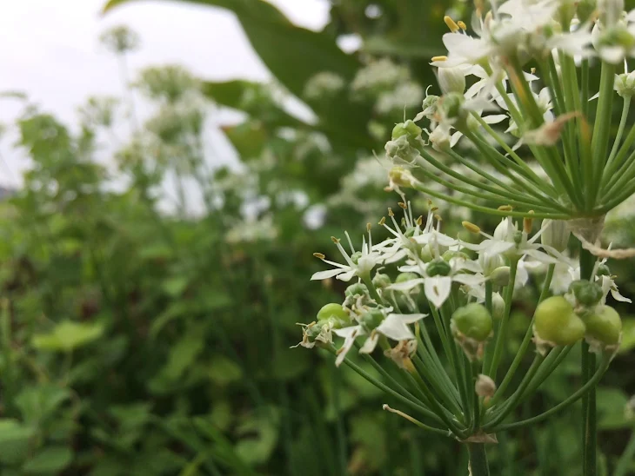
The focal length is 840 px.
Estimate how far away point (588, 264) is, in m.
0.097
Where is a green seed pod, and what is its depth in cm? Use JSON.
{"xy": [557, 324], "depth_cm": 8.7}
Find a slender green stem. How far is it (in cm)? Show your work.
Position in the image: (601, 129)
Endpoints: (591, 208), (610, 63)
Size in the image = sqrt((610 - 591)**2 + (208 - 63)**2) = 146 px
True size ~ 1.6 cm
Depth = focal length * true size / size in the image = 840 * 1.6 / 146 = 9.2 cm
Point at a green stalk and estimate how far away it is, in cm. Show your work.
Position in the image: (586, 398)
Endpoints: (583, 248), (590, 474)
Size in the image = sqrt((590 - 583)**2 + (474 - 248)**2) = 226 px
True size ~ 2.7 cm
Depth = focal length * true size / size in the image = 840 * 2.7 / 226 = 10.0 cm
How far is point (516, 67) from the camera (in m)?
0.090
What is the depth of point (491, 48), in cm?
9.0
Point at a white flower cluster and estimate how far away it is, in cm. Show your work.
Position in the image: (434, 275)
Endpoints: (304, 325), (604, 262)
Size in the image = sqrt((604 - 304)**2 + (325 - 262)**2) = 307 px
True size ~ 3.7 cm
Depth = focal length * true size / size in the image = 840 * 3.7 / 307 = 10.1 cm
